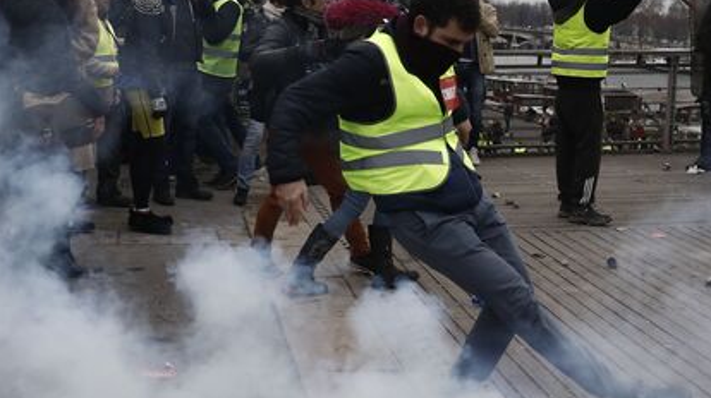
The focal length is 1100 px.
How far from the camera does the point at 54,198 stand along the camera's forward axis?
252 inches

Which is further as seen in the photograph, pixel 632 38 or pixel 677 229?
pixel 632 38

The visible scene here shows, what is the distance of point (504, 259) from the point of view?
165 inches

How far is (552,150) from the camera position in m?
12.5

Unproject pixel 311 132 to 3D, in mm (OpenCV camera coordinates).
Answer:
(-249, -377, 6305)

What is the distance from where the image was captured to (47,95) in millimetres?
6214

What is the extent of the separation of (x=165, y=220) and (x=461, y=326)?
9.44 ft

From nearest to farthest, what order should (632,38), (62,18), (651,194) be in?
(62,18) → (651,194) → (632,38)

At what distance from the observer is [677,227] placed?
828cm

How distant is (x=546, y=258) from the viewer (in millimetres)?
7256

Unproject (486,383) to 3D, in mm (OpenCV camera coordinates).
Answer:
(570, 801, 4771)

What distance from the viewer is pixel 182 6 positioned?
8272 mm

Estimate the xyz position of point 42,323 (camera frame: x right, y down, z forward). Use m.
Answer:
(-1.42, 0.56, 5.07)

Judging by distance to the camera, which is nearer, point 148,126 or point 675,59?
point 148,126

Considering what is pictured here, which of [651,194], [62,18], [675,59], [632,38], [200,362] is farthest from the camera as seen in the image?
[632,38]

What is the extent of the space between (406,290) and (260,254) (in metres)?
0.88

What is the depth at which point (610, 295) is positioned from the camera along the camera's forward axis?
6.32 m

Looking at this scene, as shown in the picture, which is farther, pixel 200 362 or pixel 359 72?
pixel 200 362

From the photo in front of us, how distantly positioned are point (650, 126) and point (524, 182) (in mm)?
3225

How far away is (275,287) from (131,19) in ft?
8.89

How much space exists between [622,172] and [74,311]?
7.06 metres

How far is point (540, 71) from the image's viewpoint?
41.8ft

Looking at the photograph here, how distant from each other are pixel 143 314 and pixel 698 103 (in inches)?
313
